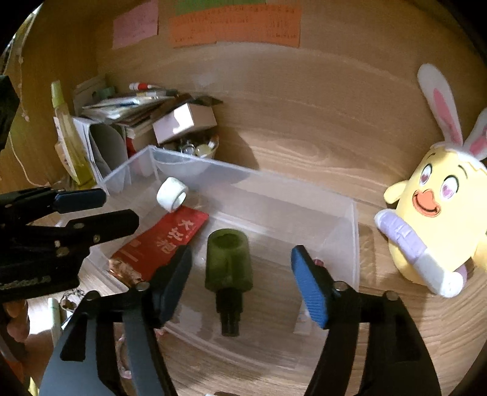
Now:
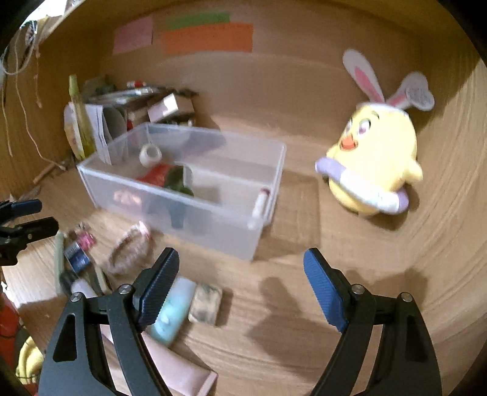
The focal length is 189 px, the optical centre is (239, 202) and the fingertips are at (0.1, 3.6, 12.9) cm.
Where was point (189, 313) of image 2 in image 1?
out of view
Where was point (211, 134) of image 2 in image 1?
[245, 172]
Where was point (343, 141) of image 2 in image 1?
[418, 196]
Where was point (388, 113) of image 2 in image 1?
[475, 170]
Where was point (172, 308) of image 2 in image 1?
out of view
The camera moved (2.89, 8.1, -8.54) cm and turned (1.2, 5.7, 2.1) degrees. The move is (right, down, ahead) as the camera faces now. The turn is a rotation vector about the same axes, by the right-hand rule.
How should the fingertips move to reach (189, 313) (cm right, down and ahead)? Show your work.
Match in image 1: out of view, so can't triangulate
Estimated depth ≈ 14.1 cm
Right of the camera ≈ -4.4 cm
Down from the camera ≈ 9.8 cm
From the fingertips = (right, down, depth) - fingertips = (-4.4, 9.8, 14.1) - (0.1, 3.6, 12.9) = (-4.5, 6.2, 1.2) cm
Would closing now pinch that exact spot? no
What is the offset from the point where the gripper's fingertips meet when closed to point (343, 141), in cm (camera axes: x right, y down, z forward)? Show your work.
Match in image 1: (418, 196)
Lens distortion: too large to triangulate
Estimated depth ≈ 24.4 cm
Right of the camera ≈ 15.7 cm
Down from the camera ≈ -9.3 cm
From the fingertips = (right, down, depth) - fingertips = (15.7, -9.3, 24.4) - (0.1, 3.6, 12.9) = (15.6, -12.9, 11.5) cm
Would closing now pinch that exact spot? no
